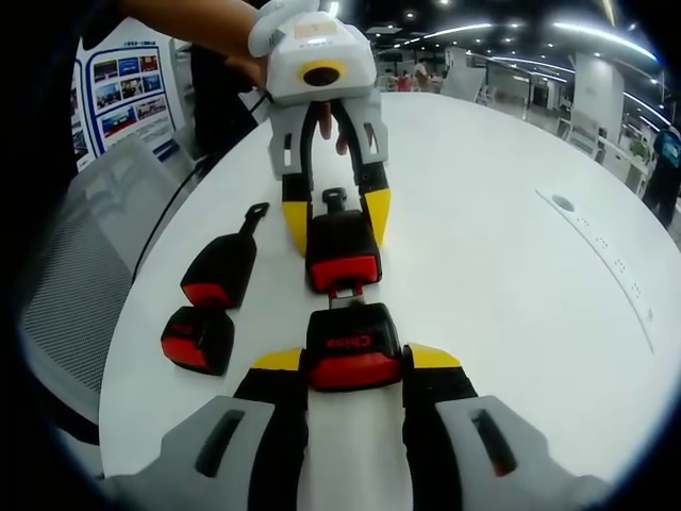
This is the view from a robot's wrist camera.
Q1. I'm checking: point [296, 138] further than 67 millimetres from the camera?
A1. yes

Q2. How far is point [358, 332] located from point [296, 138]?
A2. about 143 millimetres

Q3. how far away is point [486, 152] from the camera in this shot
A3. about 336 millimetres

Q4. is the camera less than 300 millimetres away from point [201, 353]
A4. yes

Q5. Checking: how far is point [532, 289] from my camera right now?
A5. about 140 millimetres

Q6. what depth is point [152, 266] at
A6. about 218 millimetres

Q7. What's the depth to point [358, 332]?
A7. about 113 millimetres

Q8. depth of point [171, 197]
A8. about 341 millimetres

